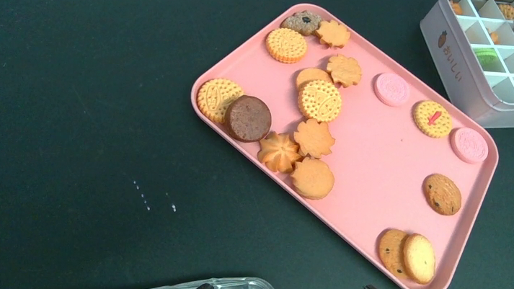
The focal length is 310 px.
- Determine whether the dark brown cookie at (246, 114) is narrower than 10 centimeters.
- Yes.
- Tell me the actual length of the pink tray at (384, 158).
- 30.7 centimeters.
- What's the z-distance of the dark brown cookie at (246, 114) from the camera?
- 29.2 centimeters.
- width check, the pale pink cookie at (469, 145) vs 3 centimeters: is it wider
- Yes.
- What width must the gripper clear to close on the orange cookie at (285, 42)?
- 4.8 centimeters.
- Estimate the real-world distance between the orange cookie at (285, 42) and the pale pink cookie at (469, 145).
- 24.4 centimeters.
